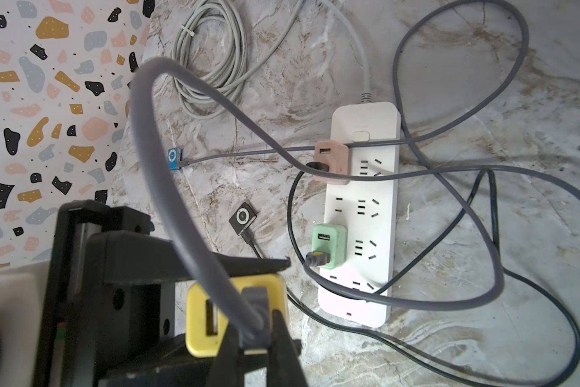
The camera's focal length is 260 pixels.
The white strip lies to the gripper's right.
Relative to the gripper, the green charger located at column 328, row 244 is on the right.
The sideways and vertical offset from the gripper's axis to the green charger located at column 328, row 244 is 7.1 centimeters right and 8.9 centimeters down.
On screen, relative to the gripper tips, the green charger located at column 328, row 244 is higher.
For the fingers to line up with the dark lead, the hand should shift 1.5 centimeters left.
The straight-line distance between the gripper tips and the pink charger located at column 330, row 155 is 20.7 centimeters.
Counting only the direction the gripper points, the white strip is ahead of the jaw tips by 18.1 centimeters.
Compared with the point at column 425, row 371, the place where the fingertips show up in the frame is higher.
